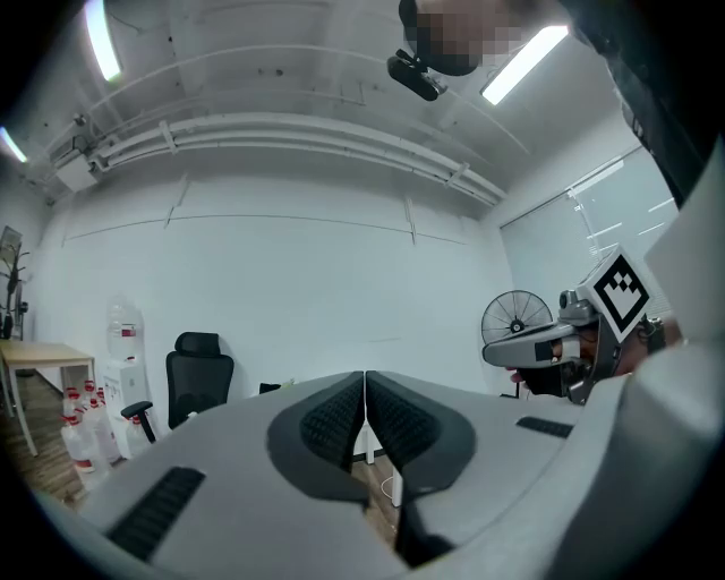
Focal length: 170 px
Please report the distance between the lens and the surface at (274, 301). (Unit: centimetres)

about 121.3 cm

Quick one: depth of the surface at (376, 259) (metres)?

about 1.565 m

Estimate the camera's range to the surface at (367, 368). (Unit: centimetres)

about 130.0 cm

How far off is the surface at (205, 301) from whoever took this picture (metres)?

about 1.038 m

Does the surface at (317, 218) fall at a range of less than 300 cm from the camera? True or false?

true

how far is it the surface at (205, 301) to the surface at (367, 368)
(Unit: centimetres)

about 138.6 cm

